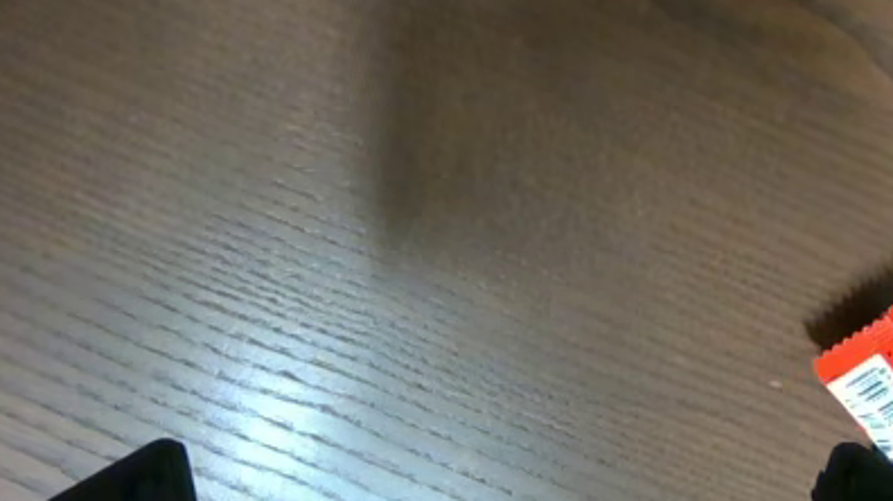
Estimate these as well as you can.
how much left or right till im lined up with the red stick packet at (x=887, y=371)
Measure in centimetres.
10.1 cm to the right
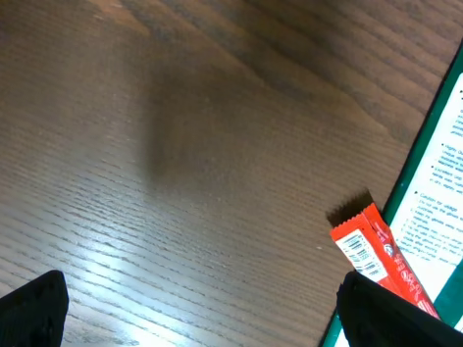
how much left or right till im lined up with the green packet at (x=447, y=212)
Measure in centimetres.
15.3 cm to the right
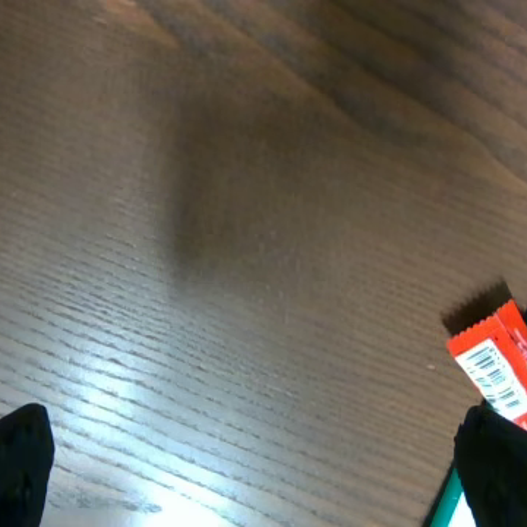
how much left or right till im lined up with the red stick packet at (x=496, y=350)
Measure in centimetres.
9.9 cm to the right
